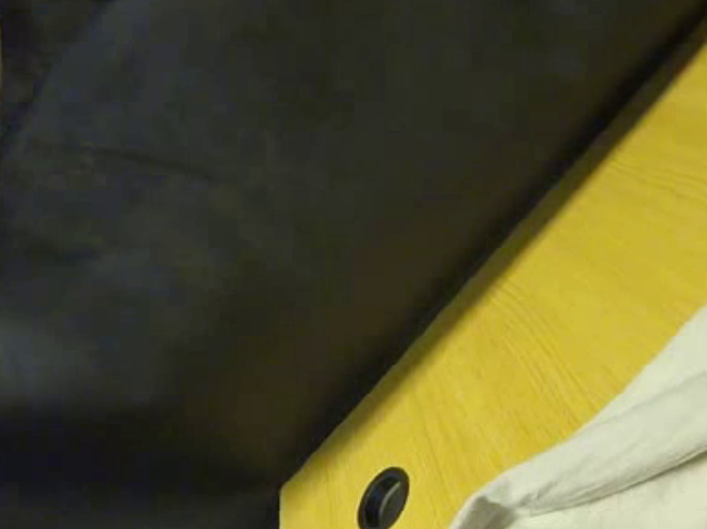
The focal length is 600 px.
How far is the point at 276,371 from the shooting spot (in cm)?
42.6

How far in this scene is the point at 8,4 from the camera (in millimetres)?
266

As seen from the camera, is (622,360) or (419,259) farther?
(419,259)

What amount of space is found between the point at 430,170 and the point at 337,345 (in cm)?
16.1

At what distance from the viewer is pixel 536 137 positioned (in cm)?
38.7

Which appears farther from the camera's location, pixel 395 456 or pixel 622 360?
pixel 395 456

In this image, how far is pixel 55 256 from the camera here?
33.9cm

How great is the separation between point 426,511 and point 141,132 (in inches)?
11.89

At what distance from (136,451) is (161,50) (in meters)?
0.328

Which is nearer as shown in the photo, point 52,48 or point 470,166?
point 52,48

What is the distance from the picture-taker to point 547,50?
0.356 metres

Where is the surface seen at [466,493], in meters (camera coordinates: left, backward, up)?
(-0.059, -0.292, -0.142)

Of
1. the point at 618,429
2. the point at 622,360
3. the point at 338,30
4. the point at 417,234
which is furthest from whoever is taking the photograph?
the point at 417,234

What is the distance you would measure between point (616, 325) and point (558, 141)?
179mm

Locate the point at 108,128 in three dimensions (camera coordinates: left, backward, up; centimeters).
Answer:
(14.5, -31.5, 9.1)

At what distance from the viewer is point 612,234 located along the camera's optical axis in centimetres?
33.4

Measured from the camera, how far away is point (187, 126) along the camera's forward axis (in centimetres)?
32.7

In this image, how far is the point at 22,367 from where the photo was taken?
360 millimetres

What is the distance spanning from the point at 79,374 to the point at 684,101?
481 millimetres

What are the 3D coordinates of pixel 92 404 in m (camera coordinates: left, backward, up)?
(0.195, -0.389, -0.111)

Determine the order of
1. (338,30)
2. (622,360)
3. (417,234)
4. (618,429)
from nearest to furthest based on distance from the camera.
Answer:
(618,429), (622,360), (338,30), (417,234)

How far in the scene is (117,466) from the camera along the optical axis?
41.5cm

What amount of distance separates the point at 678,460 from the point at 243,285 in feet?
0.947
